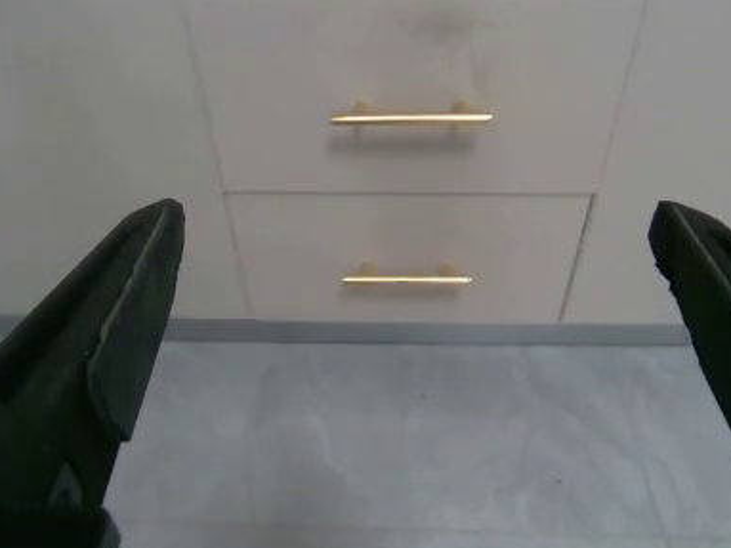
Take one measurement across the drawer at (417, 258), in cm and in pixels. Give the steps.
Actual size: about 42.2 cm
Edge pixels: (241, 258), (573, 258)
Size in the image = 573 - 241 = 332 px
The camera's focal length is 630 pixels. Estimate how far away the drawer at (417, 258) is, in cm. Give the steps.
Depth = focal length * actual size / size in the image = 630 * 42.2 / 332 = 80.1 cm
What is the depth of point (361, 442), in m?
0.86
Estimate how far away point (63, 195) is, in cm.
72.8
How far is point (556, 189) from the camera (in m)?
0.71
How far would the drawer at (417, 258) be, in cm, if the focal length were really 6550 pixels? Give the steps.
Depth = focal length * actual size / size in the image = 6550 * 42.2 / 332 = 832.6 cm
